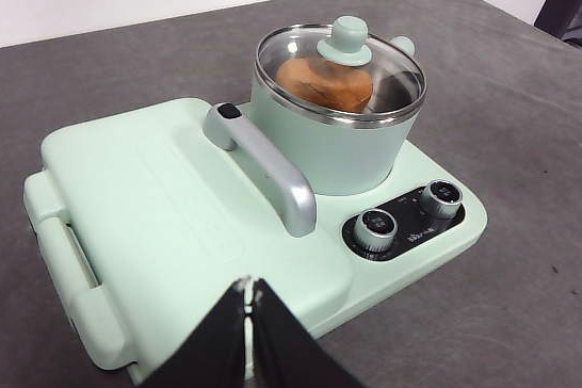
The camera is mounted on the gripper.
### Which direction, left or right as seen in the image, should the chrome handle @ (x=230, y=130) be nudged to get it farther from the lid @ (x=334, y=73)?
left

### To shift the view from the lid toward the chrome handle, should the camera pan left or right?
left

